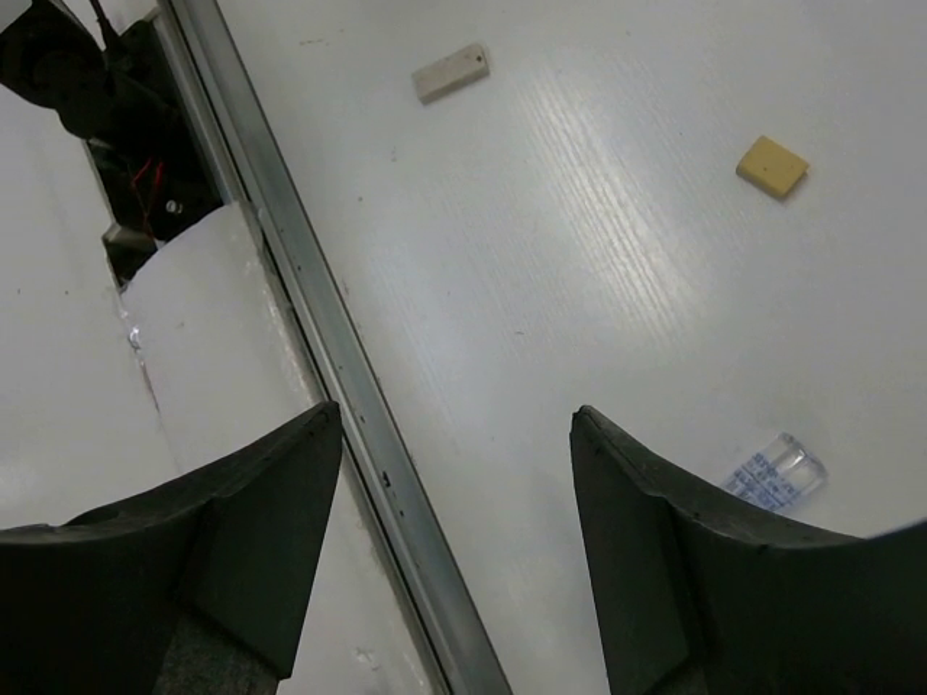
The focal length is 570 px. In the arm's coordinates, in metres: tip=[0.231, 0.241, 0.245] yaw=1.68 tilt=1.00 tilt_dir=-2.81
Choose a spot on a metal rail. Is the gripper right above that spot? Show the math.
Metal rail: pixel (326, 355)
Going straight down, the gripper lands at: (583, 404)
Error right in the picture ≈ -0.199 m
Error up in the picture ≈ 0.035 m
Picture right, in the arm's axes = (cos(yaw), sin(yaw)) = (cos(1.68), sin(1.68)) = (-0.109, 0.994)
Picture up, in the arm's axes = (-sin(yaw), cos(yaw)) = (-0.994, -0.109)
Move = error right × picture right + error up × picture up = -0.199 × (-0.109, 0.994) + 0.035 × (-0.994, -0.109) = (-0.013, -0.202) m
Target = tip + move = (0.231, 0.241) + (-0.013, -0.202) = (0.218, 0.039) m
Distance to move = √((-0.013)² + (-0.202)²) = 0.202 m
Lined up (within 0.02 m)? 0.202 ≥ 0.02, so no
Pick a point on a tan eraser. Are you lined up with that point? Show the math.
Tan eraser: pixel (771, 165)
Going straight down, the gripper lands at: (583, 404)
Error right in the picture ≈ 0.112 m
Error up in the picture ≈ 0.139 m
Picture right, in the arm's axes = (cos(yaw), sin(yaw)) = (cos(1.68), sin(1.68)) = (-0.109, 0.994)
Picture up, in the arm's axes = (-sin(yaw), cos(yaw)) = (-0.994, -0.109)
Move = error right × picture right + error up × picture up = 0.112 × (-0.109, 0.994) + 0.139 × (-0.994, -0.109) = (-0.150, 0.096) m
Target = tip + move = (0.231, 0.241) + (-0.150, 0.096) = (0.081, 0.337) m
Distance to move = √((-0.150)² + 0.096²) = 0.178 m
Lined up (within 0.02 m)? 0.178 ≥ 0.02, so no
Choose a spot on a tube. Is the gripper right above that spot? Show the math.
Tube: pixel (775, 469)
Going straight down, the gripper lands at: (583, 404)
Error right in the picture ≈ 0.106 m
Error up in the picture ≈ -0.034 m
Picture right, in the arm's axes = (cos(yaw), sin(yaw)) = (cos(1.68), sin(1.68)) = (-0.109, 0.994)
Picture up, in the arm's axes = (-sin(yaw), cos(yaw)) = (-0.994, -0.109)
Move = error right × picture right + error up × picture up = 0.106 × (-0.109, 0.994) + (-0.034) × (-0.994, -0.109) = (0.022, 0.109) m
Target = tip + move = (0.231, 0.241) + (0.022, 0.109) = (0.253, 0.350) m
Distance to move = √(0.022² + 0.109²) = 0.111 m
Lined up (within 0.02 m)? 0.111 ≥ 0.02, so no
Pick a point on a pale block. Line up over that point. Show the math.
Pale block: pixel (451, 74)
Going straight down, the gripper lands at: (583, 404)
Error right in the picture ≈ -0.087 m
Error up in the picture ≈ 0.230 m
Picture right, in the arm's axes = (cos(yaw), sin(yaw)) = (cos(1.68), sin(1.68)) = (-0.109, 0.994)
Picture up, in the arm's axes = (-sin(yaw), cos(yaw)) = (-0.994, -0.109)
Move = error right × picture right + error up × picture up = -0.087 × (-0.109, 0.994) + 0.230 × (-0.994, -0.109) = (-0.219, -0.112) m
Target = tip + move = (0.231, 0.241) + (-0.219, -0.112) = (0.012, 0.129) m
Distance to move = √((-0.219)² + (-0.112)²) = 0.246 m
Lined up already (within 0.02 m)? 0.246 ≥ 0.02, so no
